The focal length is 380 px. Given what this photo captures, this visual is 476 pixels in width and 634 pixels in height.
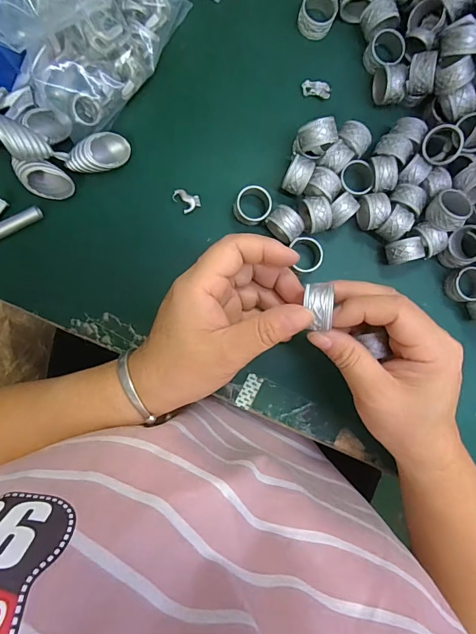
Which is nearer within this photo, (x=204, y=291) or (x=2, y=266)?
(x=204, y=291)

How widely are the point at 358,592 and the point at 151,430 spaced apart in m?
0.133

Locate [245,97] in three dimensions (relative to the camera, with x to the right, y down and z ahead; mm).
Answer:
(6, -181, 311)

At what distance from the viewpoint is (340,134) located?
11.37 inches

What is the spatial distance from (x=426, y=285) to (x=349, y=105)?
0.161 meters

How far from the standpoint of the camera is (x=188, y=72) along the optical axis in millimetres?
307

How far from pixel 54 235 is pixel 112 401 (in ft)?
0.501

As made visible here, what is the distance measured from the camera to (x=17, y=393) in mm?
240

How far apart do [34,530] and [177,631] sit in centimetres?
6.7

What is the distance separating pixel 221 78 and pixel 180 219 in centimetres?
12.3

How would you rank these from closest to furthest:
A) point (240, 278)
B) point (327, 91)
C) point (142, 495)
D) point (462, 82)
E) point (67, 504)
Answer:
point (67, 504) → point (142, 495) → point (240, 278) → point (462, 82) → point (327, 91)

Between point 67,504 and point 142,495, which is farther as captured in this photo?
point 142,495

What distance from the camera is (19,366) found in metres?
0.438

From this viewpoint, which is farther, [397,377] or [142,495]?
[397,377]

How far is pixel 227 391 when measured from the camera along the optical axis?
0.307 metres

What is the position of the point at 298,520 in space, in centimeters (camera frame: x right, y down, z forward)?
(3.5, 11.8, 22.1)

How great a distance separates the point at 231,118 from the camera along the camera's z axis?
0.310 metres

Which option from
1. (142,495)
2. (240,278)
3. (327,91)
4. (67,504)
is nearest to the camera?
(67,504)

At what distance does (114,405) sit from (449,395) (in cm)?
19.4

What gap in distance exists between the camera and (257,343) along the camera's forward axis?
8.51 inches

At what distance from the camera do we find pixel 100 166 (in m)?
0.284

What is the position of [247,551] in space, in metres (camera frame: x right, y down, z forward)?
(0.005, 0.122, 0.199)

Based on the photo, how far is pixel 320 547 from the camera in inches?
8.26
